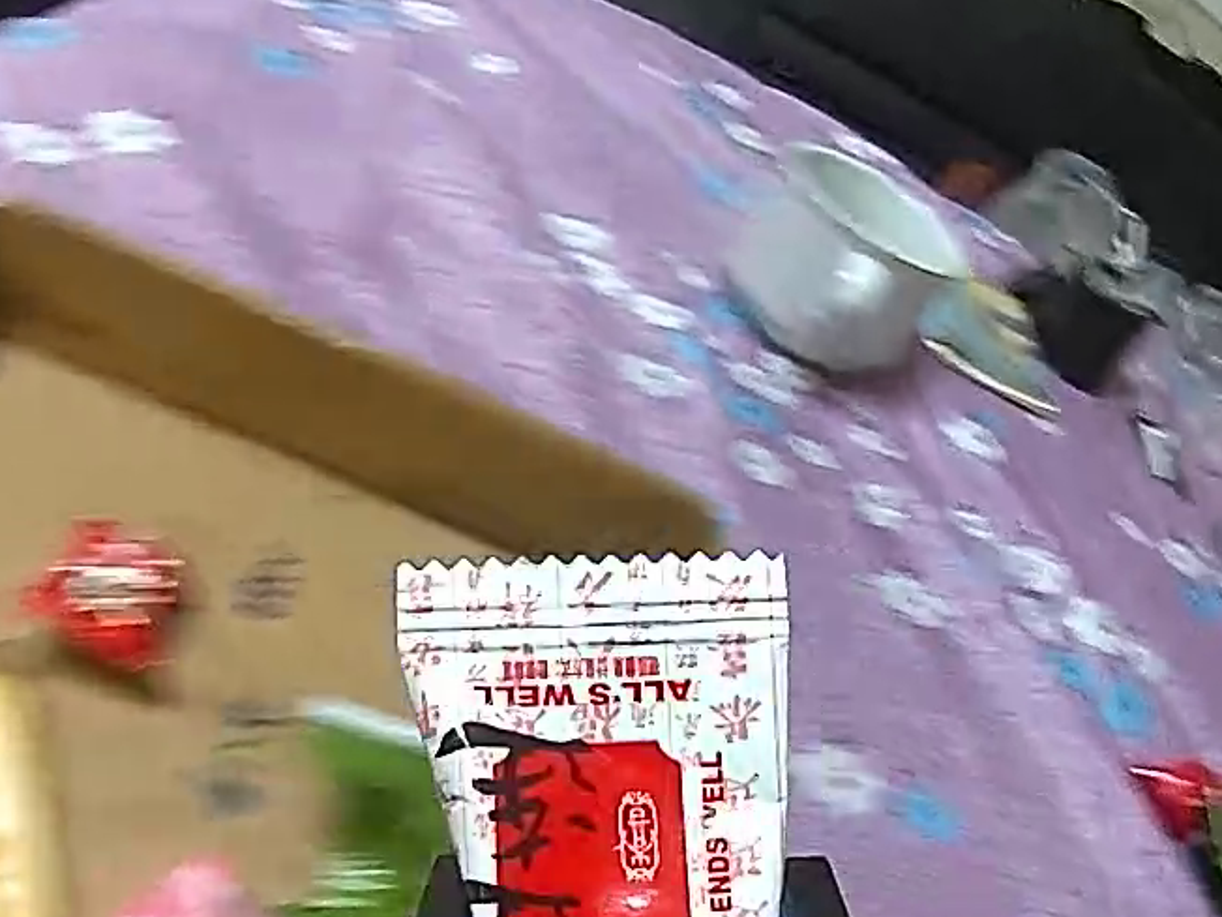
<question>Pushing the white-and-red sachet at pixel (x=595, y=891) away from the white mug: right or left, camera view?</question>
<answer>Left</answer>
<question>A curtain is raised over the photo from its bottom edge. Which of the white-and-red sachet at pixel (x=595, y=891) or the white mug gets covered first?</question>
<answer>The white-and-red sachet</answer>
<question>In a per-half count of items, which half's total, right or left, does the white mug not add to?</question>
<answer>Left</answer>
